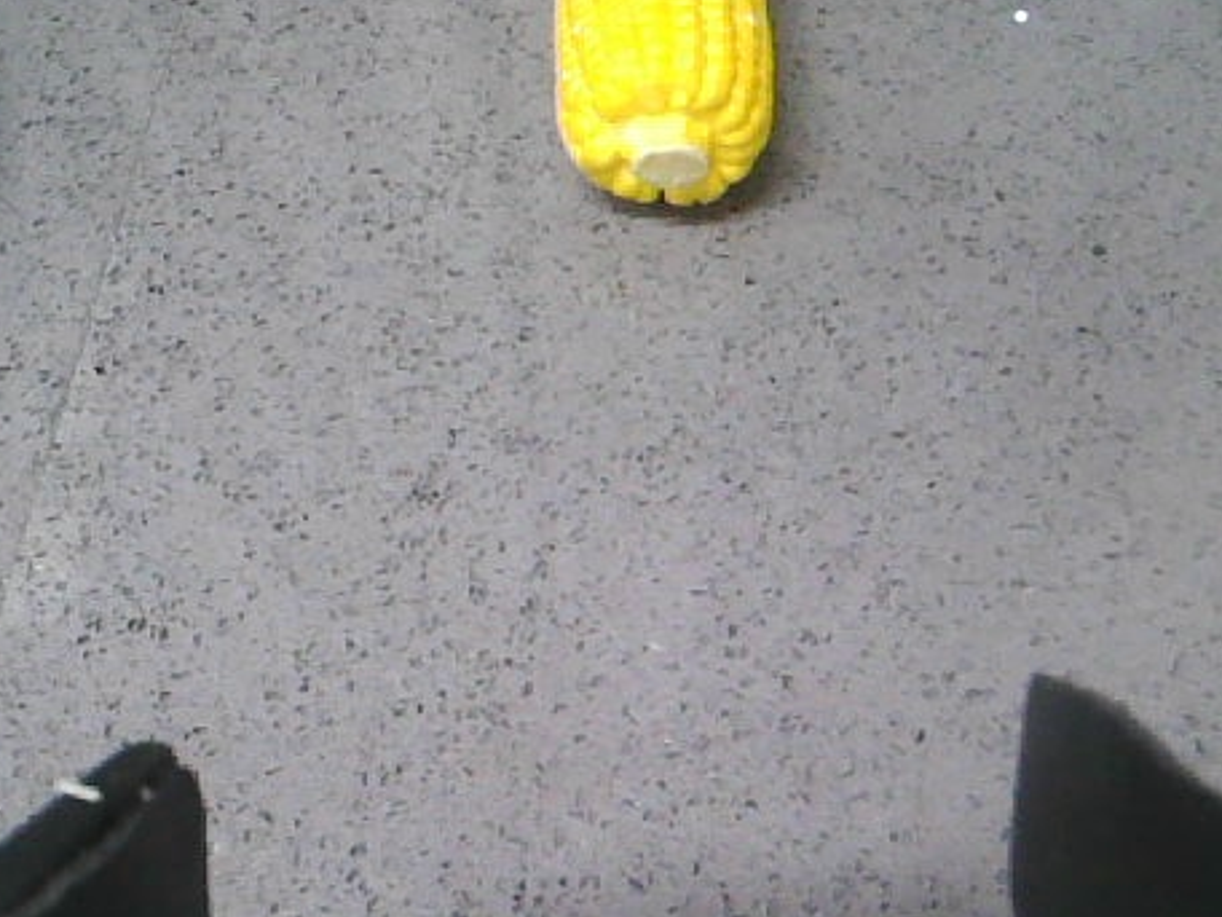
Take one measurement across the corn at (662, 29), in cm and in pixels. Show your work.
Physical span ≈ 5.0 cm
Endpoints: (556, 29), (770, 29)
Span in pixels = 770 - 556 = 214 px
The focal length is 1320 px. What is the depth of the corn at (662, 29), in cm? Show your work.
Distance = focal length × physical span / span in pixels = 1320 × 5.0 / 214 = 30.8 cm
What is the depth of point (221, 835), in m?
0.248
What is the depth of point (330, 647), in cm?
26.6
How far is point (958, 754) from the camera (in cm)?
25.3
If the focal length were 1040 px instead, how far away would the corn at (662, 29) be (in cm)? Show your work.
Distance = focal length × physical span / span in pixels = 1040 × 5.0 / 214 = 24.3 cm
